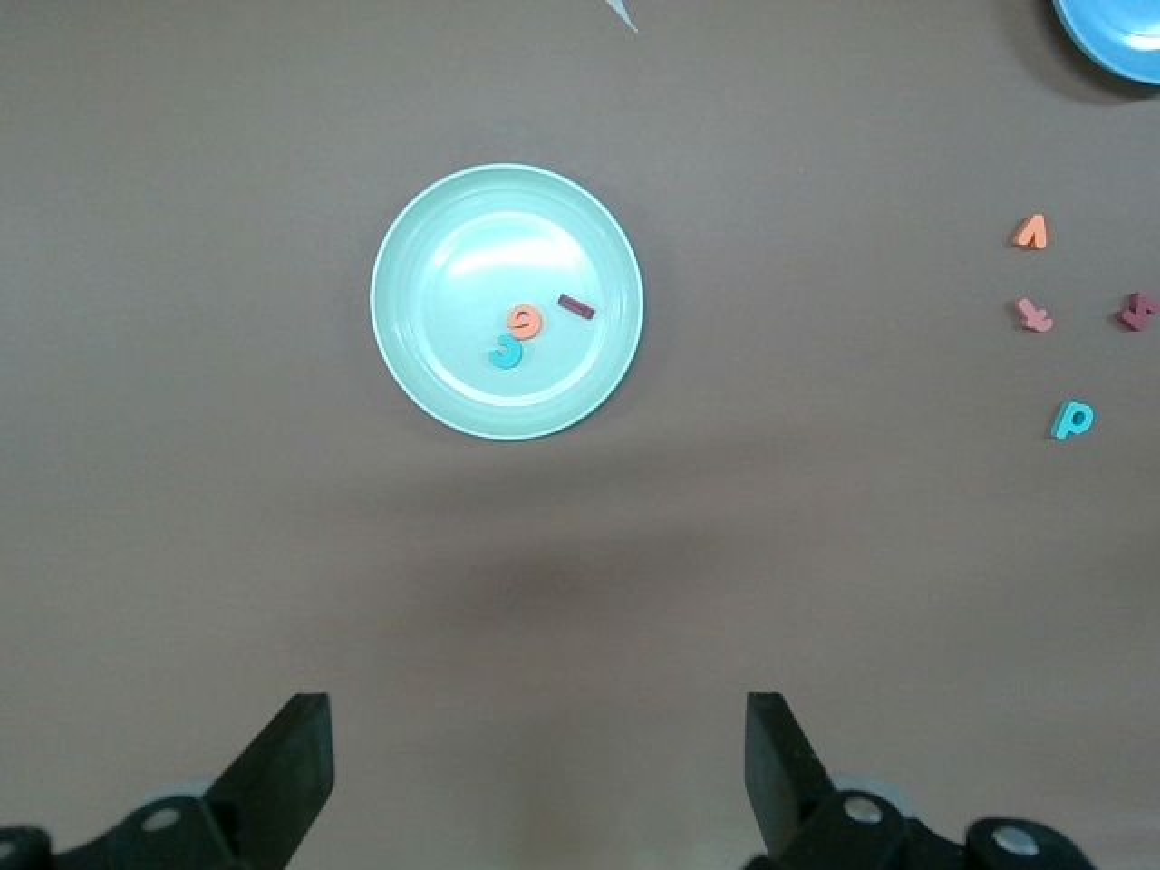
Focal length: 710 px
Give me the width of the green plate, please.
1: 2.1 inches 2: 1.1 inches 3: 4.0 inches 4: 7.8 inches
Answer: 4
